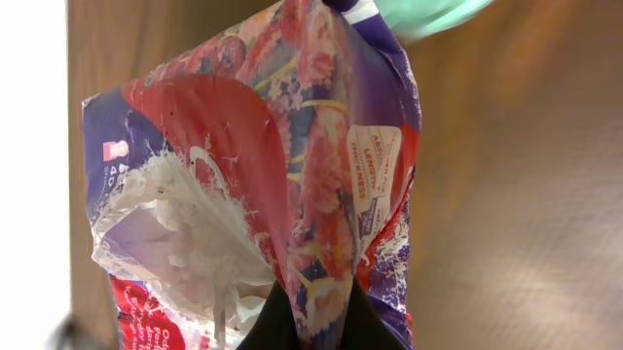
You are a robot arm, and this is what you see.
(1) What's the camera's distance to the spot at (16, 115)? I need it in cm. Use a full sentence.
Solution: The spot at (16, 115) is at a depth of 27.6 centimeters.
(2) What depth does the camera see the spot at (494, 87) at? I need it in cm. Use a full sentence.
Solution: The camera sees the spot at (494, 87) at a depth of 15.3 centimeters.
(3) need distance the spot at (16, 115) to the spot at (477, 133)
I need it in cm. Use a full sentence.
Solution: As the crow flies, the spot at (16, 115) to the spot at (477, 133) is 36.4 centimeters.
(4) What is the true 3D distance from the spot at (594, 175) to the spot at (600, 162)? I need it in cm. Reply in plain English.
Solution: Straight-line distance, the spot at (594, 175) to the spot at (600, 162): 0.6 centimeters.
